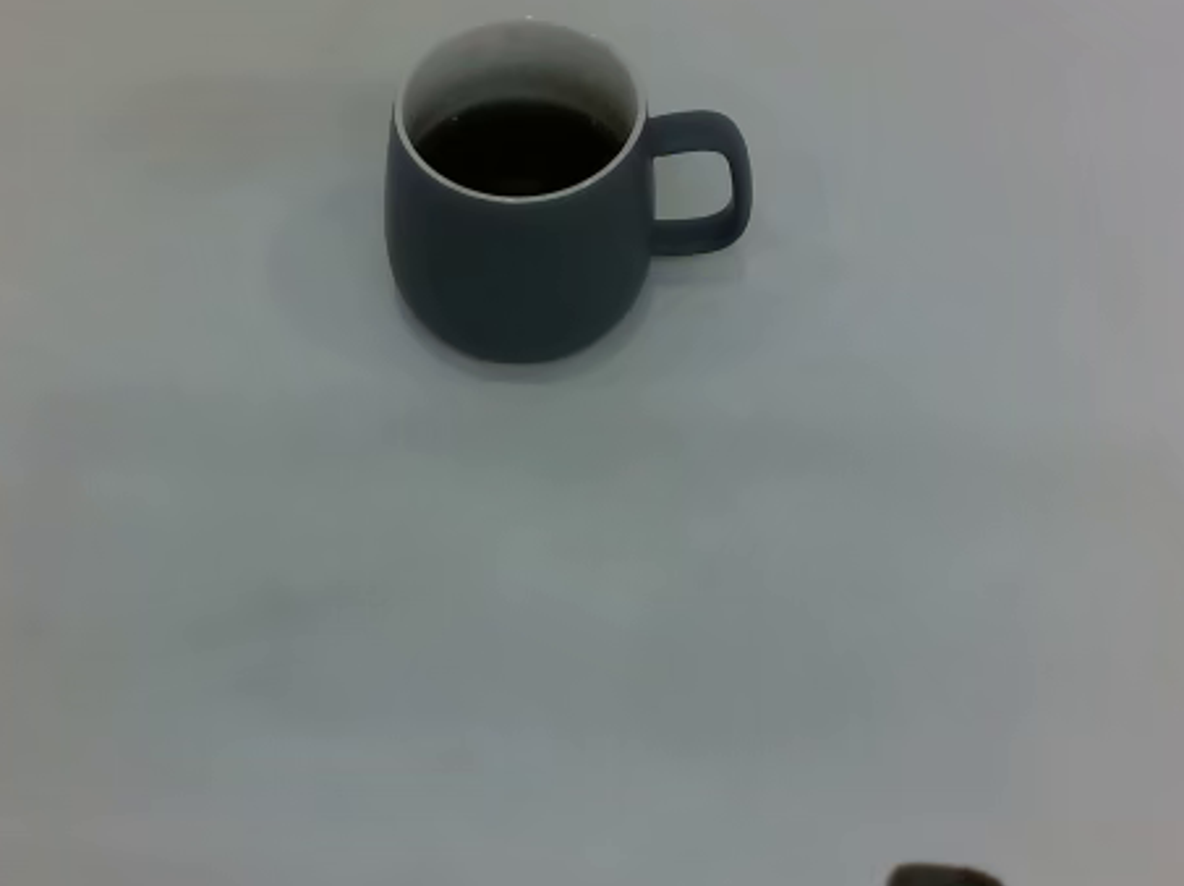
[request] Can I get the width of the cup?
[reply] 10.6 centimeters
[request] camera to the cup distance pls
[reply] 51.6 centimeters
